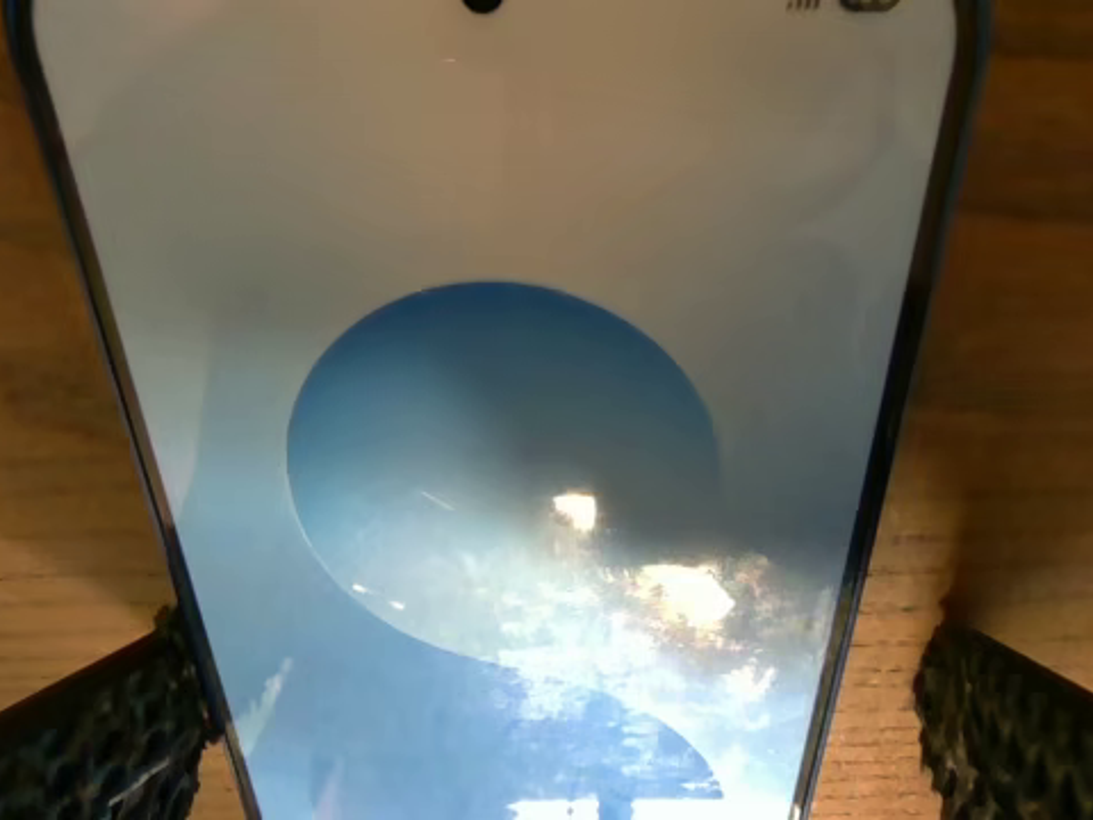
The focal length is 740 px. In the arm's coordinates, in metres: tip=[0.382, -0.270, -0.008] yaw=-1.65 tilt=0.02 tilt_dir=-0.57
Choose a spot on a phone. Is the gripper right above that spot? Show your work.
Phone: at (502, 342)
Where the gripper would land: (565, 673)
Offset right in the picture: about -0.006 m
Offset up in the picture: about 0.048 m
Picture right, in the arm's axes = (cos(yaw), sin(yaw)) = (cos(-1.65), sin(-1.65)) = (-0.079, -0.997)
Picture up, in the arm's axes = (-sin(yaw), cos(yaw)) = (0.997, -0.079)
Move = offset right * picture right + offset up * picture up = -0.006 * (-0.079, -0.997) + 0.048 * (0.997, -0.079) = (0.048, 0.002) m
Target = tip + move = (0.382, -0.270) + (0.048, 0.002) = (0.430, -0.268) m
Length of the move = sqrt(0.048^2 + 0.002^2) = 0.048 m
Lined up (within 0.02 m)? 0.048 >= 0.02, so no
